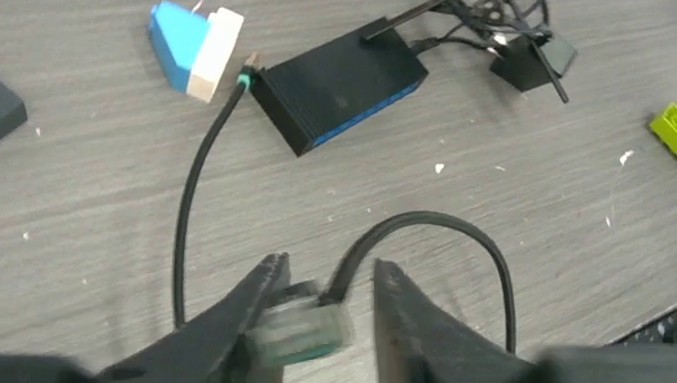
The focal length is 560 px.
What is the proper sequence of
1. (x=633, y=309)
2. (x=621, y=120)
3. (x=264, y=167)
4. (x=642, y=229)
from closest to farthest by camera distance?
(x=264, y=167)
(x=633, y=309)
(x=642, y=229)
(x=621, y=120)

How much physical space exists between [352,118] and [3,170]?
0.24 meters

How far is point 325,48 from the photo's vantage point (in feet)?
1.49

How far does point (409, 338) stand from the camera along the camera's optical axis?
0.09m

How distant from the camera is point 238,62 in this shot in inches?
17.63

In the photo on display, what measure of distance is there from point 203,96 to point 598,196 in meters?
0.38

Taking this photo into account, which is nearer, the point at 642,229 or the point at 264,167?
the point at 264,167

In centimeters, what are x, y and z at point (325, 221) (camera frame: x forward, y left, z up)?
(42.2, 1.0, -2.3)

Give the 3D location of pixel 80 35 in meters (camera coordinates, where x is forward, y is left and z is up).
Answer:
(0.407, 0.187, 0.113)

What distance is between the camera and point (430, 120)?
1.628 ft

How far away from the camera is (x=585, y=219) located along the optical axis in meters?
0.52

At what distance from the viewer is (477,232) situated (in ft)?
1.49

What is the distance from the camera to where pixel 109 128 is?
15.29 inches

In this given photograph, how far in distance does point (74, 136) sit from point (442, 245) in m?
0.28

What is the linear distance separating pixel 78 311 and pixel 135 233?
0.195 ft

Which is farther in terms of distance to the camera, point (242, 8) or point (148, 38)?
point (242, 8)

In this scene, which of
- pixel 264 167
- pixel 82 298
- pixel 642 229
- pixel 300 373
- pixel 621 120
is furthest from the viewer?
pixel 621 120

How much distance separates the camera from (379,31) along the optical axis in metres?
0.47

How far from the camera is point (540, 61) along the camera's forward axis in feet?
1.60

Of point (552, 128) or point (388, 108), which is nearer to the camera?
point (388, 108)

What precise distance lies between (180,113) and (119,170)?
6.3 cm

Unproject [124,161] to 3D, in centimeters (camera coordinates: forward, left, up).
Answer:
(38.3, 14.7, 2.1)

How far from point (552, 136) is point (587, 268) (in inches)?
5.21
